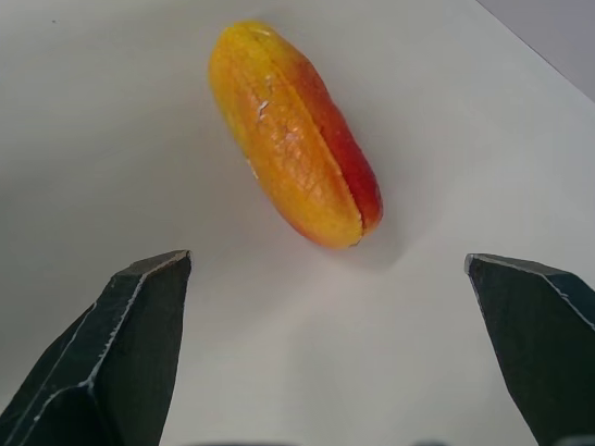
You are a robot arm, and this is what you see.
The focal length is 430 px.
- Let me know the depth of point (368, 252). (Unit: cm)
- About 19.6 cm.
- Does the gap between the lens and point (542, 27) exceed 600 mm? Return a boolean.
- False
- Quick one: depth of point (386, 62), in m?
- About 0.246 m.
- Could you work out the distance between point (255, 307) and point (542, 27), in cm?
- About 25.6 cm.
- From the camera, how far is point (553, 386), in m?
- About 0.073 m.
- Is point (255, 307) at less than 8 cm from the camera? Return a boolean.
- False
